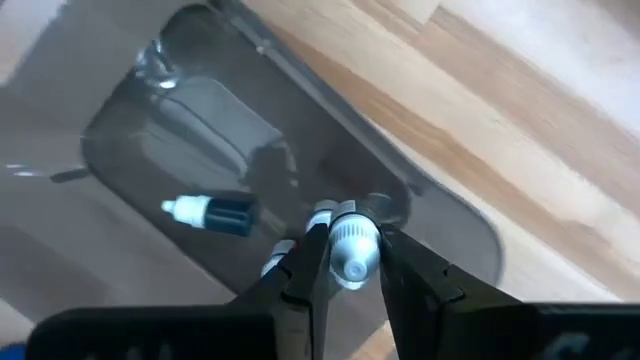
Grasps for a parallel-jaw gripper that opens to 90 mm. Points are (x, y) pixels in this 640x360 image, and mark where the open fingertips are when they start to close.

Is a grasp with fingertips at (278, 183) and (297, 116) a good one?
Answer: No

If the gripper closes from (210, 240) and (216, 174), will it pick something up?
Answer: Yes

